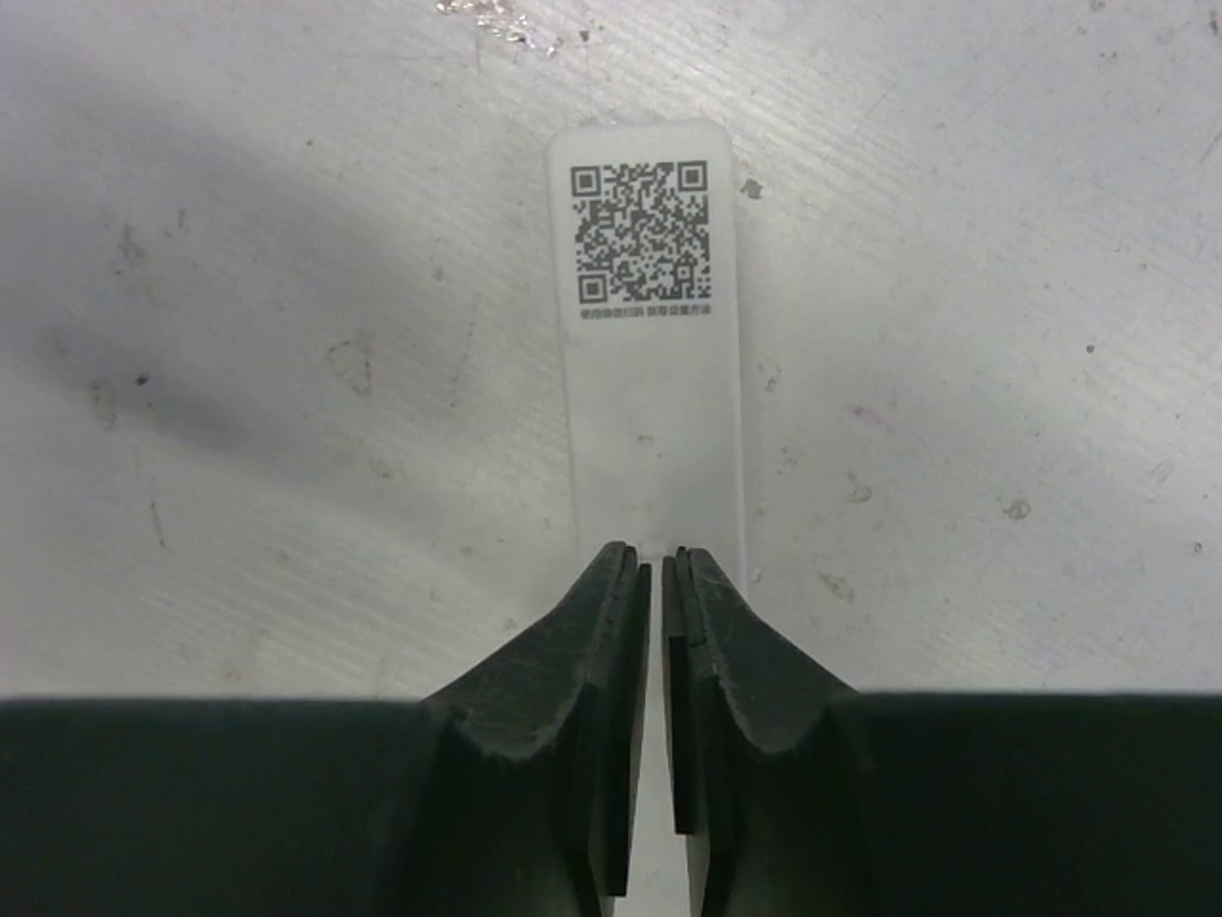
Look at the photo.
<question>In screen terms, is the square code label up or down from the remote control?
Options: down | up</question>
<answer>up</answer>
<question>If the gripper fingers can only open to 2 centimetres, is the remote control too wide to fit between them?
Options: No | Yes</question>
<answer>Yes</answer>
